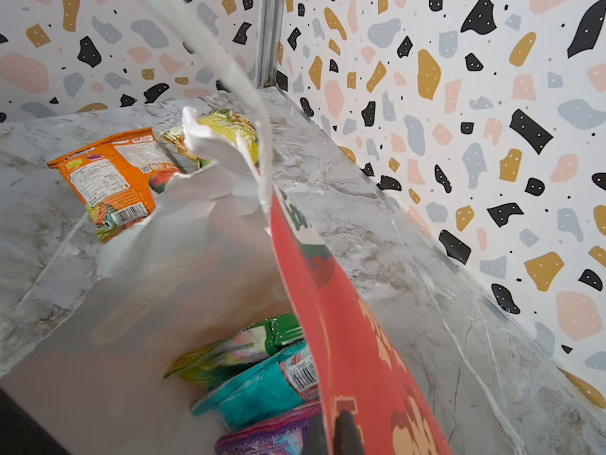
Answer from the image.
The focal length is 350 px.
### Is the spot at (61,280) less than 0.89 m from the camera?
yes

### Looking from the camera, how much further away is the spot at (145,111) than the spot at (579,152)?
approximately 0.253 m

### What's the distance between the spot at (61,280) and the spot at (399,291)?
approximately 0.392 m

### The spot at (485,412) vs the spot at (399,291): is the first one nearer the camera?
yes

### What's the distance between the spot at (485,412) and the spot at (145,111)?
approximately 0.646 m

